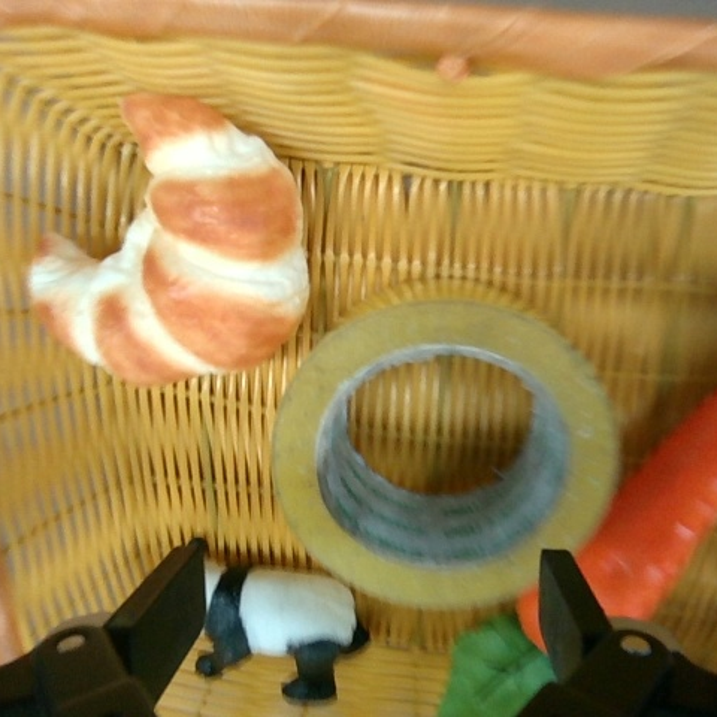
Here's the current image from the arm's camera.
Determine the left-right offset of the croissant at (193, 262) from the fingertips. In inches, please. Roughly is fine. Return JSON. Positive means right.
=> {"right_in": -2}
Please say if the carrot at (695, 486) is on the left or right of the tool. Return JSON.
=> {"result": "right"}
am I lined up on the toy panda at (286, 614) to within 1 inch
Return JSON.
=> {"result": false}
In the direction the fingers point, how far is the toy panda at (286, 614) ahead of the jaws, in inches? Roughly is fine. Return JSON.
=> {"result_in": 3}
